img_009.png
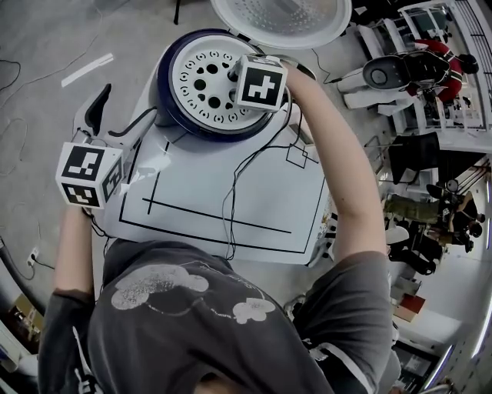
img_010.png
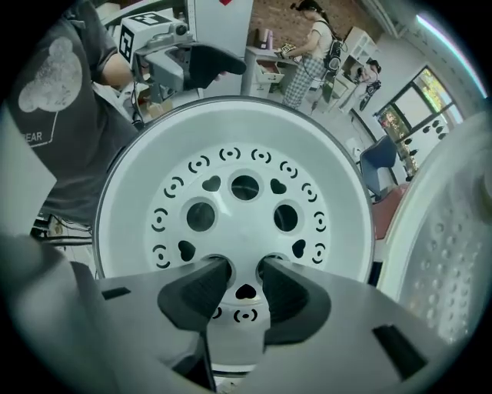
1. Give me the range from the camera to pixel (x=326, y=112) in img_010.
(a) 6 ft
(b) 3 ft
a
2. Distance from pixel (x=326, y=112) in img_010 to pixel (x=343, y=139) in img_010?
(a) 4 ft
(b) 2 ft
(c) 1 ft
b
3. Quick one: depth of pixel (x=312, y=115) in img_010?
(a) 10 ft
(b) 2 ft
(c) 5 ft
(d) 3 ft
c
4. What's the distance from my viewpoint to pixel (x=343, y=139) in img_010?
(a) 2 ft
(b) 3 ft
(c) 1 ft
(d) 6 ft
d
